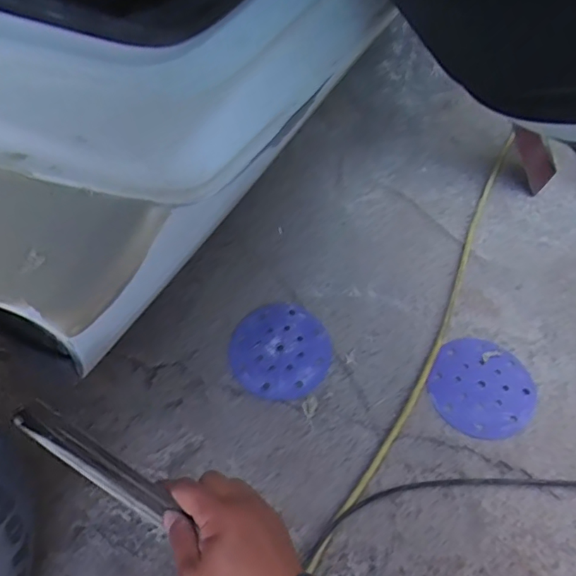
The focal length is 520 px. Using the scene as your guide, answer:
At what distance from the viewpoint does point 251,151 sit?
58.9cm

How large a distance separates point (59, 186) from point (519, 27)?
1.053 feet

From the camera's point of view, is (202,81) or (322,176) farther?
(322,176)

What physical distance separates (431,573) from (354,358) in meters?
0.276

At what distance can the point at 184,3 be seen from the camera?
2.110ft

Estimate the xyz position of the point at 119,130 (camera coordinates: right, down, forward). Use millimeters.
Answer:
(-142, -133, 439)

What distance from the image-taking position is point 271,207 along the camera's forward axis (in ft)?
2.873

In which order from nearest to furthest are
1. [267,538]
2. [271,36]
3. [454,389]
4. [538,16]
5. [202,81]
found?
[538,16], [267,538], [202,81], [271,36], [454,389]

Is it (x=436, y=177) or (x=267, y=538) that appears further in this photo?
(x=436, y=177)

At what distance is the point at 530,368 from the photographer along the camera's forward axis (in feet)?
2.412

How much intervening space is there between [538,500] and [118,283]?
22.27 inches

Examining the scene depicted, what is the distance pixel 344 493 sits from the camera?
66.5 centimetres

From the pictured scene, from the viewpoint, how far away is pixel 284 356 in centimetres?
74.0

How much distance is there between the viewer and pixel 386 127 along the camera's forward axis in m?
1.024

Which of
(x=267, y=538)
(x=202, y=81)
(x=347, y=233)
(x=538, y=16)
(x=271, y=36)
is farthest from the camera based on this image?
(x=347, y=233)

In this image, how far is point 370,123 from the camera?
1021 mm

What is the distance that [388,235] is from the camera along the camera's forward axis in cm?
86.8

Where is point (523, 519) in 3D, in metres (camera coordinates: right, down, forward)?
(0.287, 0.282, 0.636)

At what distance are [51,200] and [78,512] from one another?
511 mm

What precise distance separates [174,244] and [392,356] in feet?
1.241

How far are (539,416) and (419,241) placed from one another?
0.324 meters

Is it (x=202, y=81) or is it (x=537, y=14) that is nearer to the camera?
(x=537, y=14)

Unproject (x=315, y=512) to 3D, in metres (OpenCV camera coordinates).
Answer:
(0.035, 0.283, 0.658)
